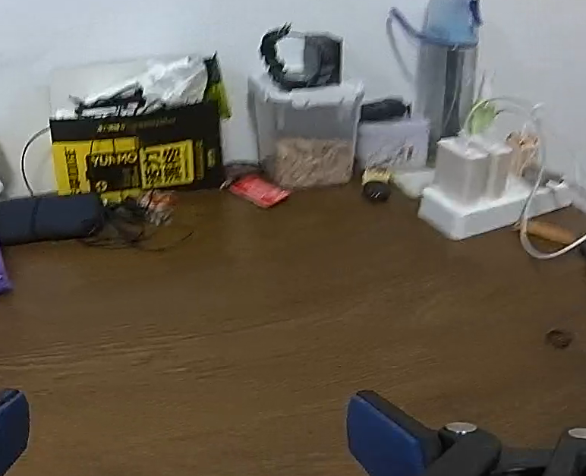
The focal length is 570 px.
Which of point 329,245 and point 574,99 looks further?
point 574,99

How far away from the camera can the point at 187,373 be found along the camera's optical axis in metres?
0.39

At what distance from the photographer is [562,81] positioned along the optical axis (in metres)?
0.79

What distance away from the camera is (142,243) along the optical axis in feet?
1.76

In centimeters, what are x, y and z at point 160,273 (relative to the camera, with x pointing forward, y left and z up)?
(49.5, 11.7, -3.2)

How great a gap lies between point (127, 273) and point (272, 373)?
0.589ft

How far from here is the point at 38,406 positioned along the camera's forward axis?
34.7cm

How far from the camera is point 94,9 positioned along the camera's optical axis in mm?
580

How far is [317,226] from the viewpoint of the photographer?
0.57 metres

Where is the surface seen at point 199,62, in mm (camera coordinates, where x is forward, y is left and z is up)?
(582, 96, 188)

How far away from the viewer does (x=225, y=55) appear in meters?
0.65

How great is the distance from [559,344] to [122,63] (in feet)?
1.74

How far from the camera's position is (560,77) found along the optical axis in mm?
782

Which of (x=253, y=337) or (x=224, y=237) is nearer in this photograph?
(x=253, y=337)

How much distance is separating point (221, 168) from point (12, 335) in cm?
31.2

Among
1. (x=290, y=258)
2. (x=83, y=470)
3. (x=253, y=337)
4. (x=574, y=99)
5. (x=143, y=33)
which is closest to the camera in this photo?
(x=83, y=470)

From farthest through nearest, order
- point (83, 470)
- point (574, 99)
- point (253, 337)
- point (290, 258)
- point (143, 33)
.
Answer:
point (574, 99), point (143, 33), point (290, 258), point (253, 337), point (83, 470)

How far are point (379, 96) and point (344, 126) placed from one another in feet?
0.44

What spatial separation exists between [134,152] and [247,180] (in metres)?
0.14

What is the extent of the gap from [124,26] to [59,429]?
1.505 feet

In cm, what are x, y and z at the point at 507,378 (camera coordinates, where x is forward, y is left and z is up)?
(39.0, -16.1, -10.0)

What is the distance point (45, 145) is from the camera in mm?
620

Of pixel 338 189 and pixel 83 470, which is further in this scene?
pixel 338 189
